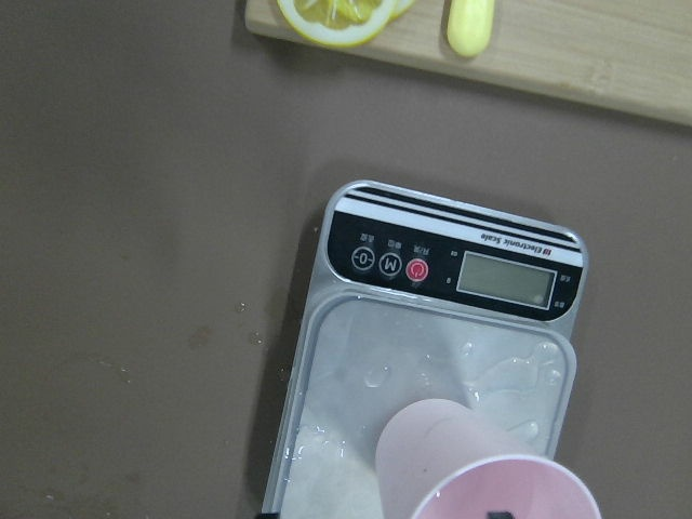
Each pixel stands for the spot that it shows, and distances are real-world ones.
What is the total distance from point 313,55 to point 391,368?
0.16 meters

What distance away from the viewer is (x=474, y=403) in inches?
10.02

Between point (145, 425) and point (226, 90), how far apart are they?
0.595ft

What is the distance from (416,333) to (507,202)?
98mm

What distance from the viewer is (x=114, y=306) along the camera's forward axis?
0.26 m

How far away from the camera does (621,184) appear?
295 mm

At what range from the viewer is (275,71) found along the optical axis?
25.8 centimetres

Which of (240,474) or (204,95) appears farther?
(240,474)

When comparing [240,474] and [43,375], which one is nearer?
[43,375]

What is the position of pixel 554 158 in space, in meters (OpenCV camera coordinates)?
(0.119, -0.059, 0.287)

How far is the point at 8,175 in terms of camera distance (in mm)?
245

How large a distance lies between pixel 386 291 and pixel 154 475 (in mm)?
162

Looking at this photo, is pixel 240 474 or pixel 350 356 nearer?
pixel 350 356

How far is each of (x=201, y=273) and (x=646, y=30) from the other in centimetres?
27.1

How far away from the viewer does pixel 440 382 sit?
0.821 ft

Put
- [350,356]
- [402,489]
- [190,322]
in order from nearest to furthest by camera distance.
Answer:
[402,489], [350,356], [190,322]

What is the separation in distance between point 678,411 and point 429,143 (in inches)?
9.26

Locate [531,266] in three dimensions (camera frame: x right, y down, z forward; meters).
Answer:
(0.099, 0.002, 0.270)

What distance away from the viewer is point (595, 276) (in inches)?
11.80

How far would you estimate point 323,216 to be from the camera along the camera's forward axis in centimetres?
27.0

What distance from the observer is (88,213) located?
25.3cm

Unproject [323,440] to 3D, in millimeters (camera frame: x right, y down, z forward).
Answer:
(-11, 87, 245)

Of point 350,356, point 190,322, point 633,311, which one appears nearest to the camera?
point 350,356
